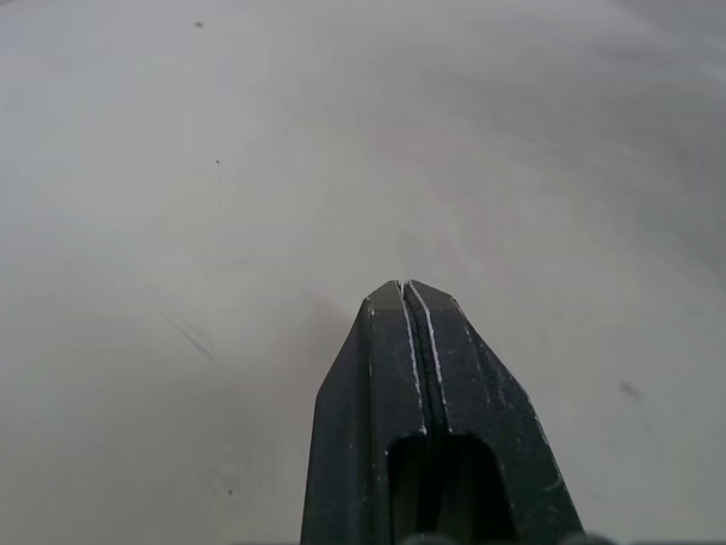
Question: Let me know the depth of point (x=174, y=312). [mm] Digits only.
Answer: 119

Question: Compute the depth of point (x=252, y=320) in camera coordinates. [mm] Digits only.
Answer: 119

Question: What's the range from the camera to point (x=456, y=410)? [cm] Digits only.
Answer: 6.1

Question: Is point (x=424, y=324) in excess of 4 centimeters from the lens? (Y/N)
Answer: Y

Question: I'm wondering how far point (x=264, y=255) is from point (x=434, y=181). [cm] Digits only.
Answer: 6.2

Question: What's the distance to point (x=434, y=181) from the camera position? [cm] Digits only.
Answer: 15.5

